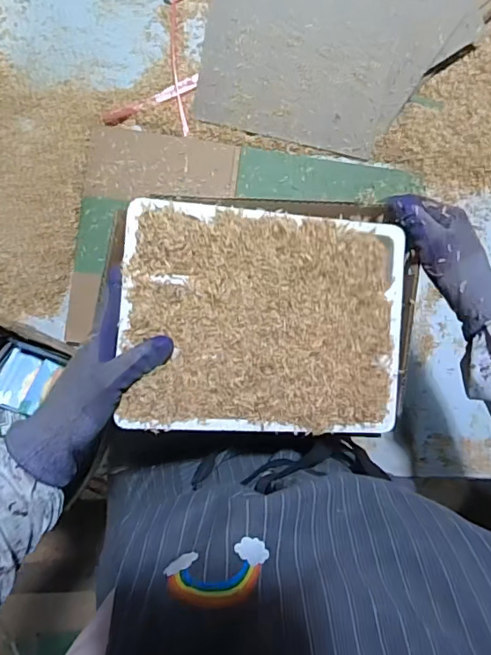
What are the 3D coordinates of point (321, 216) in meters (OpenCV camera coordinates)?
(0.066, -0.096, 0.428)

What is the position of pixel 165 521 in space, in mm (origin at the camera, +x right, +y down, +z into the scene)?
(-53, 128, 327)

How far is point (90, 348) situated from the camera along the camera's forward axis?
0.385 m

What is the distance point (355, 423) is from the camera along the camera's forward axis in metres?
0.429

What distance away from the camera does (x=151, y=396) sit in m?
0.391

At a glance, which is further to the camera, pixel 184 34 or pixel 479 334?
pixel 184 34

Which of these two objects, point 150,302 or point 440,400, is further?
point 440,400

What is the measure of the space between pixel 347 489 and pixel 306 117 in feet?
1.613

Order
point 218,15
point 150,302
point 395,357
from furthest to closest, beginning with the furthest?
1. point 218,15
2. point 395,357
3. point 150,302

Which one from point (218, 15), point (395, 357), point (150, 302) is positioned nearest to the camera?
point (150, 302)

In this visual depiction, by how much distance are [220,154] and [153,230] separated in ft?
0.930

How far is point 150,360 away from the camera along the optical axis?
1.246 feet

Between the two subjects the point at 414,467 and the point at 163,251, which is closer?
the point at 163,251

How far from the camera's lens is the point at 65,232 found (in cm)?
62.4

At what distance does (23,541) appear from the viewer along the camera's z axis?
367 millimetres

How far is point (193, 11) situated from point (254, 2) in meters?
0.095

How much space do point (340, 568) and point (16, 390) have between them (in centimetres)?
38.3

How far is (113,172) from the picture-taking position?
627 millimetres

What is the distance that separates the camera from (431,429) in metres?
0.673

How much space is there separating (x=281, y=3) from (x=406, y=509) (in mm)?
594

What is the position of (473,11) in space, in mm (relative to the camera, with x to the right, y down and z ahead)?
(298, -413, 645)

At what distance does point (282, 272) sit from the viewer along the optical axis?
0.410 meters

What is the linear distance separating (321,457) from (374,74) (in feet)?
1.600
